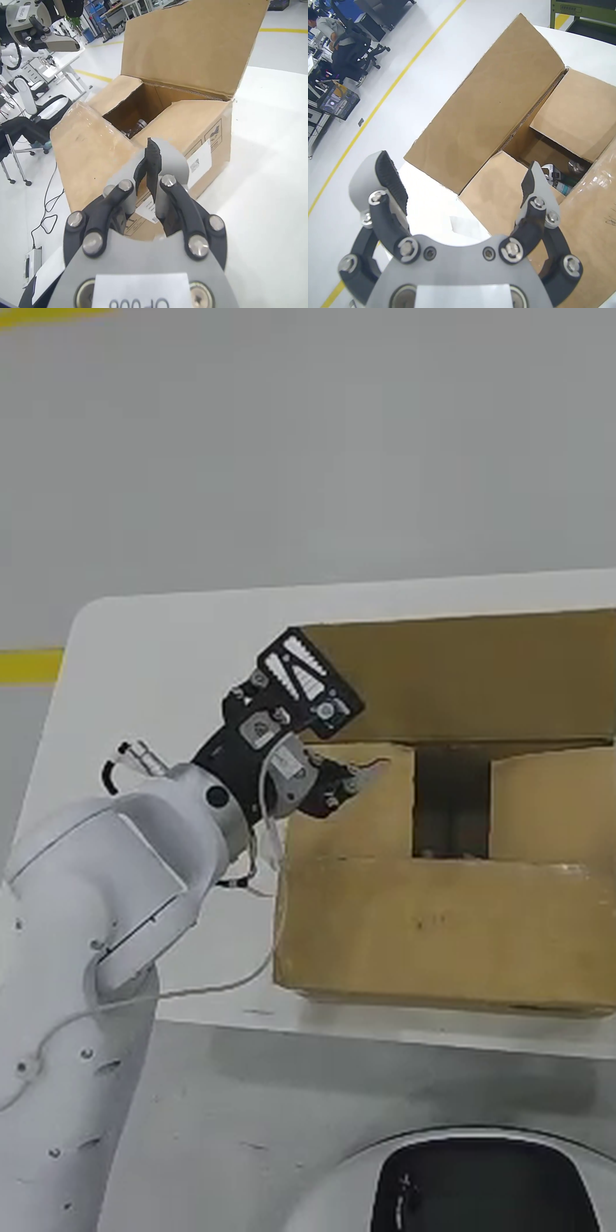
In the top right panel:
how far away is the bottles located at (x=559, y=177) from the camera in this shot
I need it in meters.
0.318 meters

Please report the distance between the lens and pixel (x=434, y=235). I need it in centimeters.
43.4 centimeters

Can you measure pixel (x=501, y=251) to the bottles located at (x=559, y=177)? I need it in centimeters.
33.6 centimeters

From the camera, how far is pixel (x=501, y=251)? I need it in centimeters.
5.7 centimeters

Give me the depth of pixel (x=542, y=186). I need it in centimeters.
9.5 centimeters

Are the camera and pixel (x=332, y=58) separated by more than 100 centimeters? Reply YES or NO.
YES

